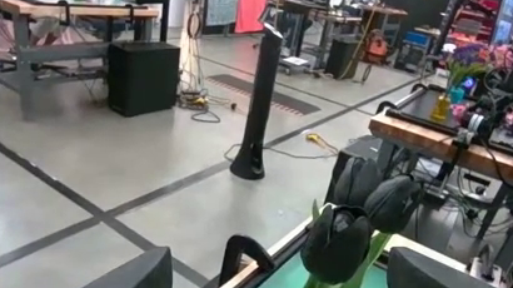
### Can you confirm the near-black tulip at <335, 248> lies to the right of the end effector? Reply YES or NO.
YES

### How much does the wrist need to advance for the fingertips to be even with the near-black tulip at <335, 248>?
9.9 centimetres

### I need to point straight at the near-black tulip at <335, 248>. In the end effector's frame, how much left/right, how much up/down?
3.7 centimetres to the right; 4.5 centimetres down

